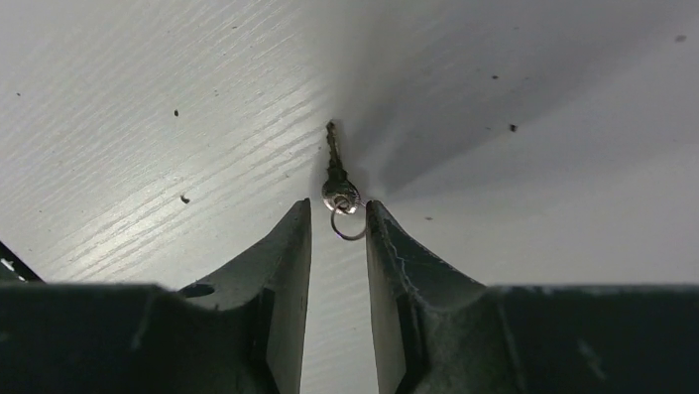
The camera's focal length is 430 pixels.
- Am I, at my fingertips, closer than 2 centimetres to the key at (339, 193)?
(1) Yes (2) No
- 1
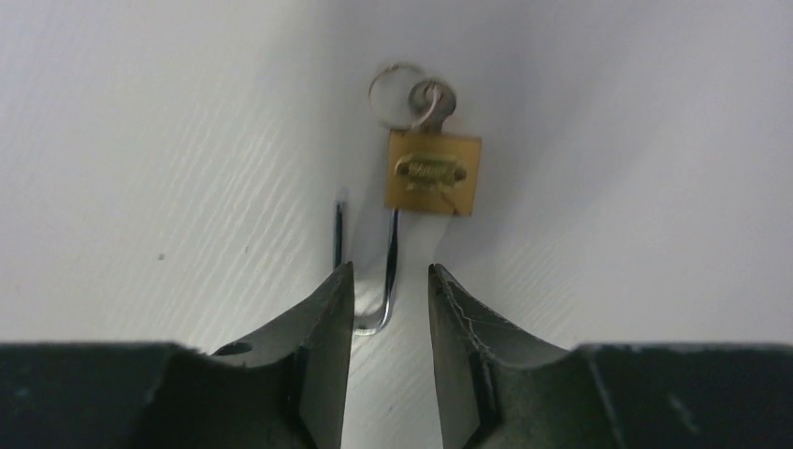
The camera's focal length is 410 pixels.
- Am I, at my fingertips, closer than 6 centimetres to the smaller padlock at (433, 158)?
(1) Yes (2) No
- 1
